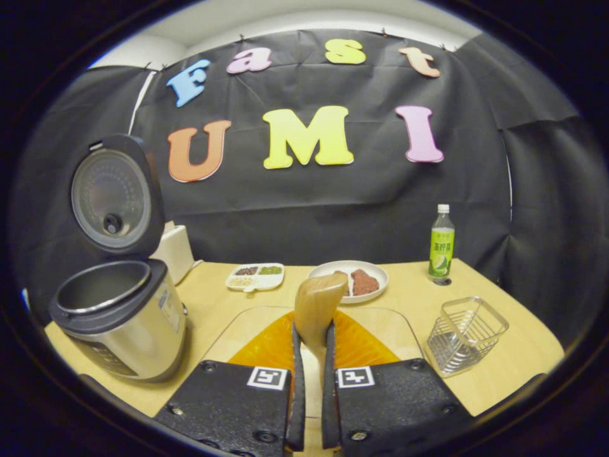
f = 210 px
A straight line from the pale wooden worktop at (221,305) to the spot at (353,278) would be 35.0 cm long.
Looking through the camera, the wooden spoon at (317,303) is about 11.1 cm away.
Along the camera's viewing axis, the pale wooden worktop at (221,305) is 42.0 cm out.
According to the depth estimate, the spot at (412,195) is 71.2 cm from the camera.
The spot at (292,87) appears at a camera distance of 67.3 cm.
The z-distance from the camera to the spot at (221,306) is 41.8 cm.
